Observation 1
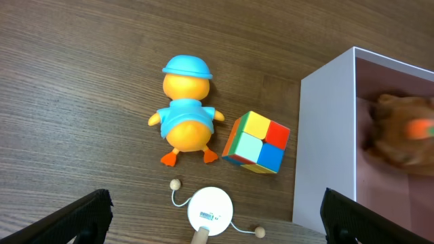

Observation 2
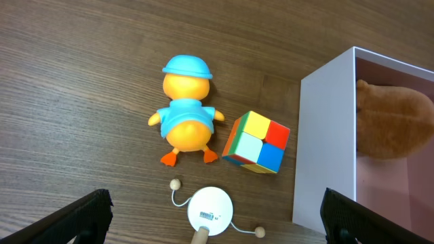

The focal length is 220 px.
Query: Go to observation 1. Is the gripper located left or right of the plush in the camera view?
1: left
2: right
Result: 1
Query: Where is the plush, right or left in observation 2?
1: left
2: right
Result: 2
